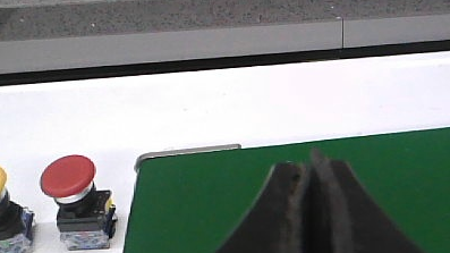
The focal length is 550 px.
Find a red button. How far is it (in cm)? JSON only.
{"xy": [68, 175], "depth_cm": 41.0}
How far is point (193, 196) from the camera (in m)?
0.395
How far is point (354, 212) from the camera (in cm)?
8.9
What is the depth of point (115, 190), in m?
0.493
